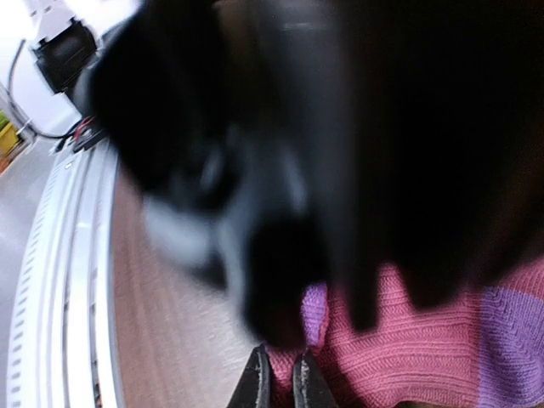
gap fingertips the fabric at (471, 353) (centimetres) = 6.7
